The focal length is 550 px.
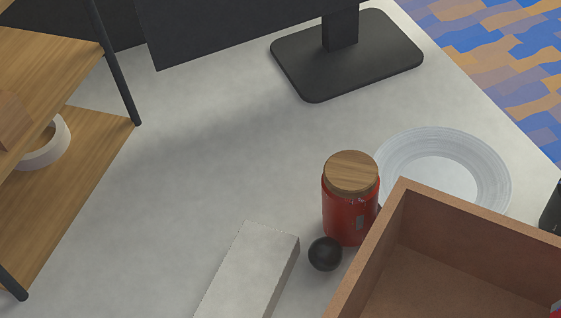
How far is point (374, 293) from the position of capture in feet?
2.150

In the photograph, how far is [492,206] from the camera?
704 millimetres

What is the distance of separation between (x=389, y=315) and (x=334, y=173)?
176 mm

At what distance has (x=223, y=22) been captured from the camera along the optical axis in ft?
2.565

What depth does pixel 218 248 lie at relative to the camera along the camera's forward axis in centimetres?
71.4

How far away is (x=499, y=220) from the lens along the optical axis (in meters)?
0.570

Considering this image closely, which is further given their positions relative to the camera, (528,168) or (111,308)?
(528,168)

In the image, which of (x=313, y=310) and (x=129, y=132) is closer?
(x=313, y=310)

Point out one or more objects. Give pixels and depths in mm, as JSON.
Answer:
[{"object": "jar", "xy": [349, 196], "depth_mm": 614}, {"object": "ball", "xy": [325, 254], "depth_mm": 651}, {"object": "monitor", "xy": [296, 53], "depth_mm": 929}]

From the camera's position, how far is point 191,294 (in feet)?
2.218

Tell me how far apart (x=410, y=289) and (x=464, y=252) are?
0.253ft

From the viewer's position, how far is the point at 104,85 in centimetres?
93.1

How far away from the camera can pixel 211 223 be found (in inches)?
29.09

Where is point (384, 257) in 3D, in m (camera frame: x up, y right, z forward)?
(-0.114, 0.121, 0.644)

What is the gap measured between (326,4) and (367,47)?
127mm

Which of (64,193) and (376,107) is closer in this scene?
(64,193)

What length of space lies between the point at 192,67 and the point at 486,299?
58.5 cm

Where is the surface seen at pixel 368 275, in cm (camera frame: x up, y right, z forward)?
(-12.5, 9.4, 59.2)
